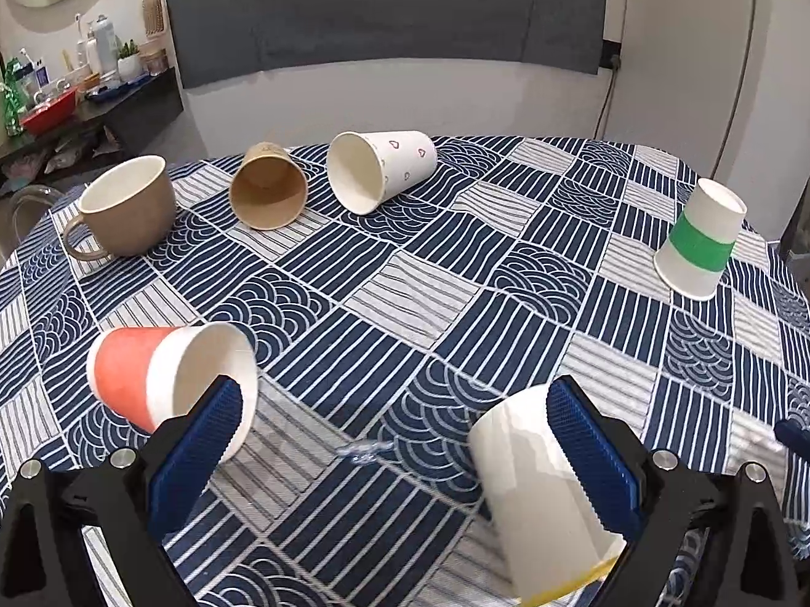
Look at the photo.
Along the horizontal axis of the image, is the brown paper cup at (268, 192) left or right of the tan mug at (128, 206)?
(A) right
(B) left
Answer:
A
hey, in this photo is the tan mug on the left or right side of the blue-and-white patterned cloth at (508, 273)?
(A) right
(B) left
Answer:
B
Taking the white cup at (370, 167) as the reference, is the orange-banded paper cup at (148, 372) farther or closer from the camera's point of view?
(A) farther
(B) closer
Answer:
B
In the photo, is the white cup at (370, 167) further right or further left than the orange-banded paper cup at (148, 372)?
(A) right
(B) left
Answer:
A
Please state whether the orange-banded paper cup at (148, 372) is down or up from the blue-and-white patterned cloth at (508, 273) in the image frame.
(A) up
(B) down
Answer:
B
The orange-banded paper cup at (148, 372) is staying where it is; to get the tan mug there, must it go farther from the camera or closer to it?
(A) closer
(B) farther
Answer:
A
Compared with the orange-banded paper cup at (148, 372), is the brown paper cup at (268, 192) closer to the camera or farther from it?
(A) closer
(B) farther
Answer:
B
